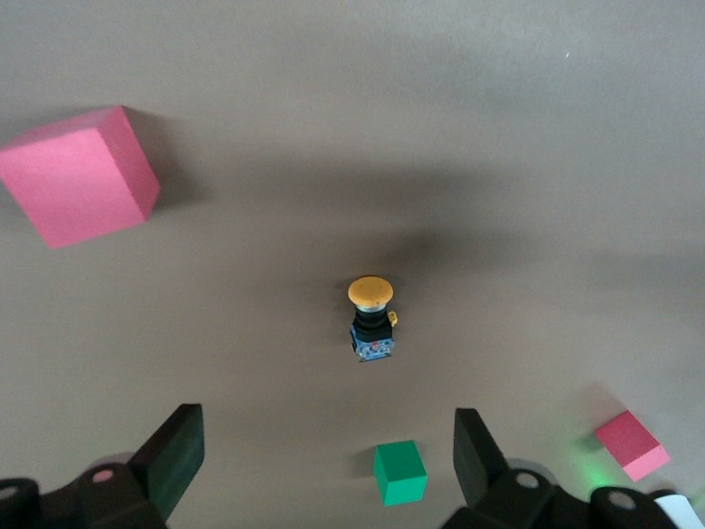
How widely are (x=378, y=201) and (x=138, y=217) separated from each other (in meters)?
0.179

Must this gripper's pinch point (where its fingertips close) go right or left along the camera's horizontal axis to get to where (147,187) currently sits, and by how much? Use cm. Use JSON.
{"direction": "left", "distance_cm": 12.5}

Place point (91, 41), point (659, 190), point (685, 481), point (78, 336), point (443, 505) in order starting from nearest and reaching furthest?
1. point (91, 41)
2. point (78, 336)
3. point (659, 190)
4. point (443, 505)
5. point (685, 481)

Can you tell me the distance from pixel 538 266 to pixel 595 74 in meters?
0.177

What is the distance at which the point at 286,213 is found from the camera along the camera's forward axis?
339 mm

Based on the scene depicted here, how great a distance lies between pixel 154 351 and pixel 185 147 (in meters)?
0.188

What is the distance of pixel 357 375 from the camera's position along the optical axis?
45.1 cm

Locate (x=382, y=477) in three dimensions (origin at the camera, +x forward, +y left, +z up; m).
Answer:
(0.504, -0.032, -0.247)

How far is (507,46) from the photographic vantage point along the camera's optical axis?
30.9cm

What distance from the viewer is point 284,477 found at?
514 mm

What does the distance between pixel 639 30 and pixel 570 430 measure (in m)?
0.504

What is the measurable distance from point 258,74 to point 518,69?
0.192m

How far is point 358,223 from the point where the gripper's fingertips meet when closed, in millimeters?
219

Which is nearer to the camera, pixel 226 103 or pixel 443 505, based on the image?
pixel 226 103

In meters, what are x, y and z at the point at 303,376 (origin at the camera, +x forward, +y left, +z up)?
(0.434, 0.053, -0.109)

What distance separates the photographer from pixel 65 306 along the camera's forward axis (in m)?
0.338

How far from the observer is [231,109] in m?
0.290

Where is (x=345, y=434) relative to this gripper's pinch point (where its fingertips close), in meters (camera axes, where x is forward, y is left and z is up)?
(0.333, 0.002, -0.131)

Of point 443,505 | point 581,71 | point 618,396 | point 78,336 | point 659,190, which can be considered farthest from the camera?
point 443,505

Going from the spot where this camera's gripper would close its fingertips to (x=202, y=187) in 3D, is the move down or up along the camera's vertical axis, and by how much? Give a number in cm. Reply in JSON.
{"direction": "up", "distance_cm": 12.2}

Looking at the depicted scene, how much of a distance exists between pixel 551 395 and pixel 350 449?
266 millimetres

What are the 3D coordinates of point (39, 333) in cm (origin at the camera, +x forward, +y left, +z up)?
(34.4, 25.8, -5.2)

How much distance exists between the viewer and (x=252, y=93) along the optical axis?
0.288 meters

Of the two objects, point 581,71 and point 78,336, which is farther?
point 78,336

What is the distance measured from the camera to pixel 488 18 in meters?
0.297

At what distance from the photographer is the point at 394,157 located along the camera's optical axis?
33.4 cm
